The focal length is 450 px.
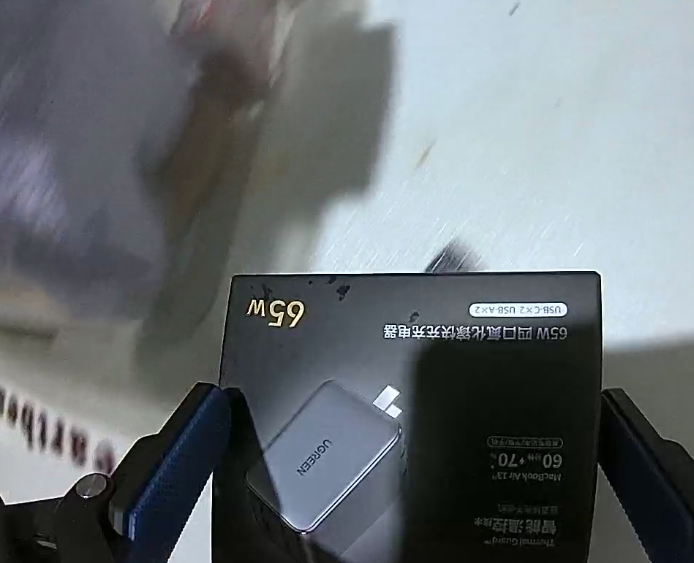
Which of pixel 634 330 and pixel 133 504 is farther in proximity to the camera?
pixel 634 330

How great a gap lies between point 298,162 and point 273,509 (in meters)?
0.146

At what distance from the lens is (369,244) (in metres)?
0.173

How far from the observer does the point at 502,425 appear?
0.086 m

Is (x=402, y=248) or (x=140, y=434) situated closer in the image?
(x=402, y=248)

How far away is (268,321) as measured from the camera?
0.114 metres

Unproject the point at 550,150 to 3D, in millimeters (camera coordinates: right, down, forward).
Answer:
(76, -50, 153)

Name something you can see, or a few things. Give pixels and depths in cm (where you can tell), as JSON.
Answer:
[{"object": "black charger box", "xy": [430, 423], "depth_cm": 9.2}, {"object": "blurred bin", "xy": [5, 58]}]

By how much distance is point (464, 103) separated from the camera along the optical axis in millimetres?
173

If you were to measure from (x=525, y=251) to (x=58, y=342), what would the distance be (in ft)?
0.873

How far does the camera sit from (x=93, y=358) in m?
0.222

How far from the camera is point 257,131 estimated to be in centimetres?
21.2

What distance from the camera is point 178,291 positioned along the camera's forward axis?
206 mm

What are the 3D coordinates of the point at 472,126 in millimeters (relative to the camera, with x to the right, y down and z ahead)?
(49, -62, 169)

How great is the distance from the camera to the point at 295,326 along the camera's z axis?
111 millimetres

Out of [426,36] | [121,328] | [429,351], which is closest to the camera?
[429,351]

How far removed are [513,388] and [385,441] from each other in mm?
29

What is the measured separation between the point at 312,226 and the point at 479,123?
0.262ft
